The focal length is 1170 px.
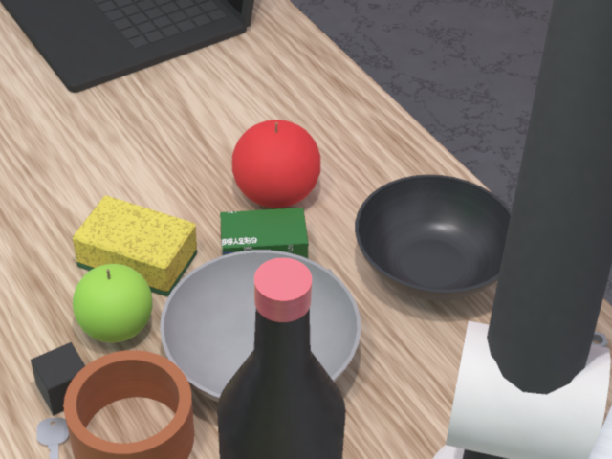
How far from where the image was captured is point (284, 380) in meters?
0.641

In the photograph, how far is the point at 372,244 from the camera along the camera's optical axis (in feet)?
3.341

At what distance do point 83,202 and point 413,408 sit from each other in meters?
0.368

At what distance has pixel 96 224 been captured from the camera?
1.000m

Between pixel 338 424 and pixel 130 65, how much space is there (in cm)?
62.9

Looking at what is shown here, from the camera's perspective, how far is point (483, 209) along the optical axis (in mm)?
1036

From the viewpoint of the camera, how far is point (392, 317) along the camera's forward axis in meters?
0.984

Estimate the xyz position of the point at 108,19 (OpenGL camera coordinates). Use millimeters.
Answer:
(-213, 227, -1256)

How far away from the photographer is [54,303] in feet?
3.236

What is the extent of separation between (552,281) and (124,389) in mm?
382

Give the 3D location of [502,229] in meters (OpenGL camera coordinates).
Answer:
(0.170, 0.000, -1.018)

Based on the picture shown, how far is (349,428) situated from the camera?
90.4 centimetres

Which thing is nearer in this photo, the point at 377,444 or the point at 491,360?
the point at 491,360

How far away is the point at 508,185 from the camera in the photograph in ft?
8.036

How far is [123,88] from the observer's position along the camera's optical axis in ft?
3.913

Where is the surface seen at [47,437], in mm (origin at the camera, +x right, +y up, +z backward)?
(-198, -159, -887)

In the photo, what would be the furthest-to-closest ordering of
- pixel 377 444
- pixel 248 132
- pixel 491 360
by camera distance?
1. pixel 248 132
2. pixel 377 444
3. pixel 491 360

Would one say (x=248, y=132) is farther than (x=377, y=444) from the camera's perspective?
Yes

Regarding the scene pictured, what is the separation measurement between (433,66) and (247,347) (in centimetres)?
187.1

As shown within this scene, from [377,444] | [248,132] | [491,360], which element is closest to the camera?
[491,360]

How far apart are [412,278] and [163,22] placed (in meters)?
0.435

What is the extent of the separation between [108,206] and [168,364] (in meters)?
0.194
